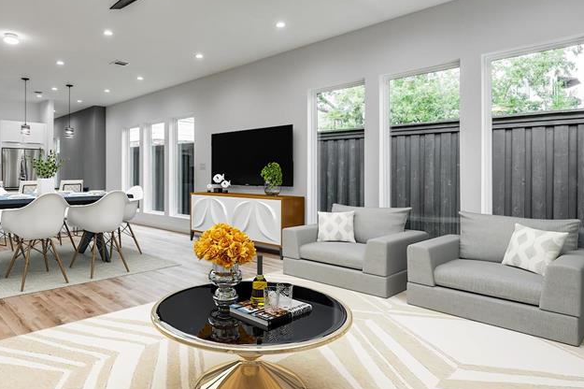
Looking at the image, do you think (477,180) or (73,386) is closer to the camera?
(73,386)

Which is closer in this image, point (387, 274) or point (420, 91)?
point (387, 274)

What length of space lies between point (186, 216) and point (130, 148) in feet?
8.63

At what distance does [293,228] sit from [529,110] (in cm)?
242

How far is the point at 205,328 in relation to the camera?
73.8 inches

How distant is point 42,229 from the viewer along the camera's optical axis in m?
3.78

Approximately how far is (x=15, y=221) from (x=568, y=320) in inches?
172

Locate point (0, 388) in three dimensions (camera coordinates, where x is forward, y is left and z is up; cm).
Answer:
(198, 148, -99)

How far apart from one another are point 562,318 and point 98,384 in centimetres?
286

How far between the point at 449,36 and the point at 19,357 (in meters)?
4.66

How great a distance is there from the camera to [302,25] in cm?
497

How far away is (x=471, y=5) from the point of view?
4.42 meters

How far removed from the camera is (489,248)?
3874 mm

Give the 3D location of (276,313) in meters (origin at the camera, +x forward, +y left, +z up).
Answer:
(2.04, 0.09, -0.56)

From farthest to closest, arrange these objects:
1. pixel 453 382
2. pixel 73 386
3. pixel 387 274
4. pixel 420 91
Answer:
1. pixel 420 91
2. pixel 387 274
3. pixel 453 382
4. pixel 73 386

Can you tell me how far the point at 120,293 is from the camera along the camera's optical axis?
3710 millimetres

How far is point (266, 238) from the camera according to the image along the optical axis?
18.9 ft

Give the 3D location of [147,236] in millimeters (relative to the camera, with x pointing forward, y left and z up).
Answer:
(7089, 2541, -723)

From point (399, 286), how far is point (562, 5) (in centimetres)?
277

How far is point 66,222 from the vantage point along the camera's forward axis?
4602 millimetres

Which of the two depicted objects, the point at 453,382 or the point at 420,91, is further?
the point at 420,91

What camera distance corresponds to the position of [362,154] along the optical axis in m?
5.32

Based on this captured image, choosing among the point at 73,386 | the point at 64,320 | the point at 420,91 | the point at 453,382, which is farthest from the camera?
the point at 420,91
